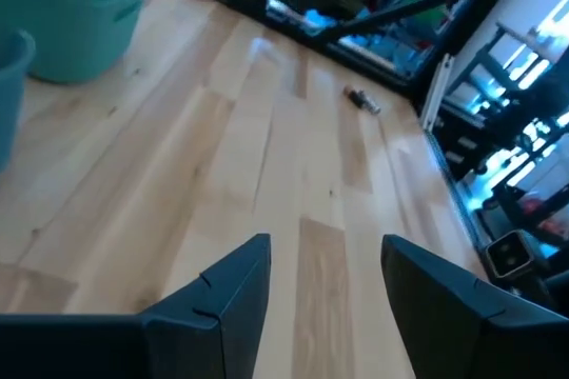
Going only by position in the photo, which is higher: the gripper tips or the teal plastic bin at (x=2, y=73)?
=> the teal plastic bin at (x=2, y=73)
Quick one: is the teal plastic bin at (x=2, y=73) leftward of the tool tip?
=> yes
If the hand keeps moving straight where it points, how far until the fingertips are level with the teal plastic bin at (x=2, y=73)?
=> 7.1 cm
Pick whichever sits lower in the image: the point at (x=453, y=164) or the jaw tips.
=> the jaw tips
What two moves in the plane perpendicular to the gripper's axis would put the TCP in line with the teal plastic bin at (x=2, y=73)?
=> 14.9 cm left, 5.4 cm up
